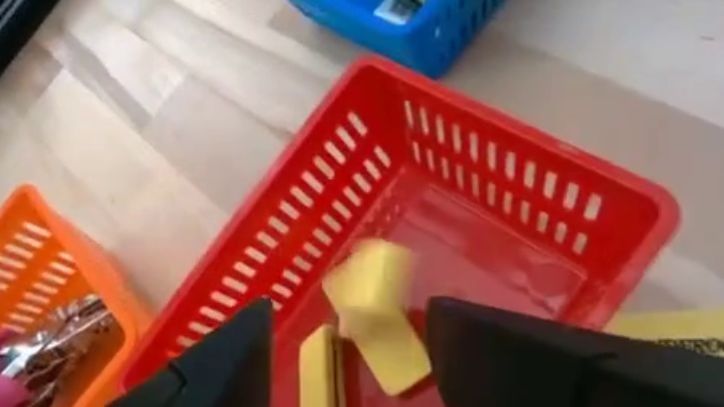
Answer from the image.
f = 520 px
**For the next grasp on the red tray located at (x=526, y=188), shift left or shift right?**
Right for the red tray located at (x=526, y=188).

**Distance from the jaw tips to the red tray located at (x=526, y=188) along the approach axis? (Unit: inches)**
Roughly 2.9 in ahead of the tips.

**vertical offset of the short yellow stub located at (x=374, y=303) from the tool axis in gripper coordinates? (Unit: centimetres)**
Shift 3.7 cm down.

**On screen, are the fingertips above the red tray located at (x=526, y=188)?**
No.

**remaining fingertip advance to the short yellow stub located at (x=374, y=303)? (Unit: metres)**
0.076 m more.

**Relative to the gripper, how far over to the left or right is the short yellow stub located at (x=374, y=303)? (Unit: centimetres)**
About 1.4 cm right, I think.

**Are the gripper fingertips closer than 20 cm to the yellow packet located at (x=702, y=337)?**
yes

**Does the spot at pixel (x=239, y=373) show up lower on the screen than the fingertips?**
Yes.

